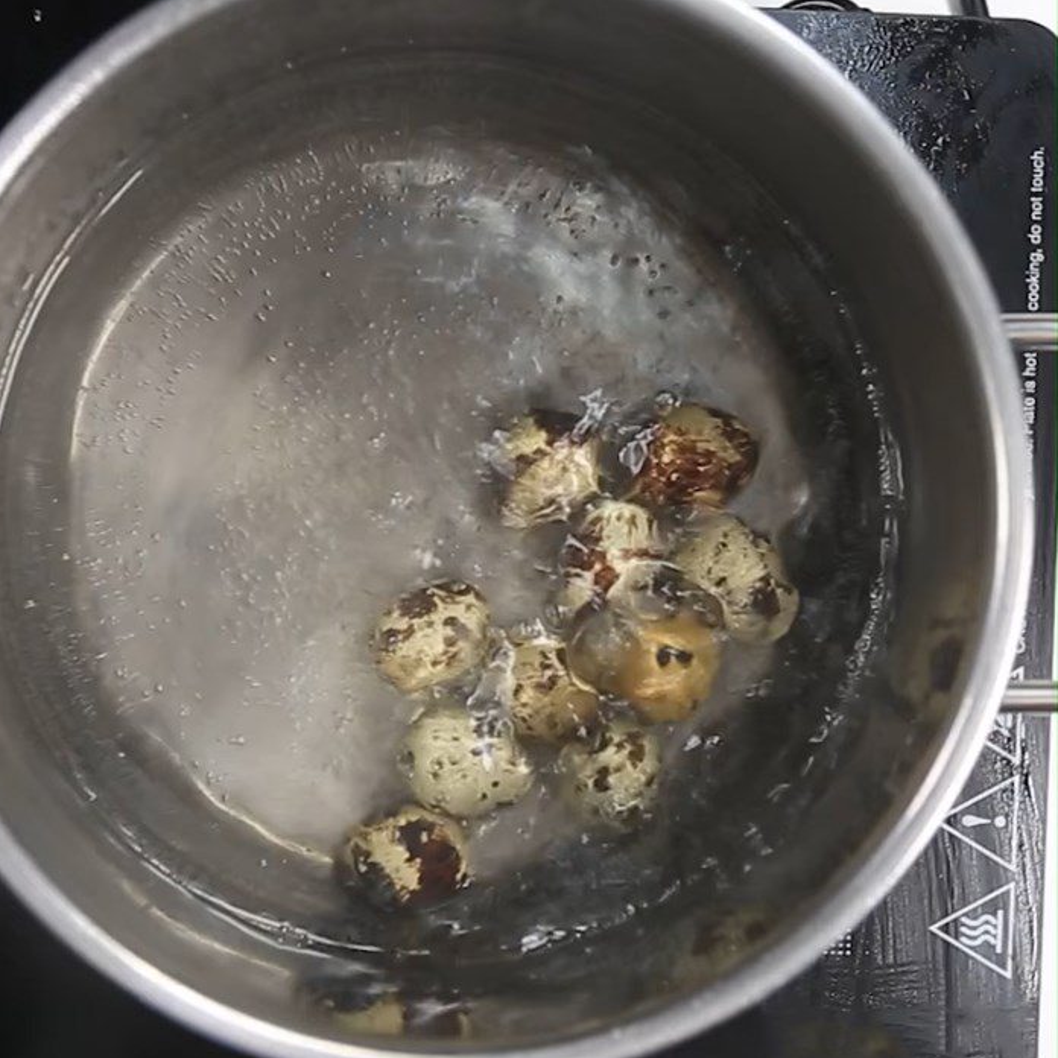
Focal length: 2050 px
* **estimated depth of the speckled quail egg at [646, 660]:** 17 inches
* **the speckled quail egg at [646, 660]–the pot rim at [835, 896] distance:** 3 inches
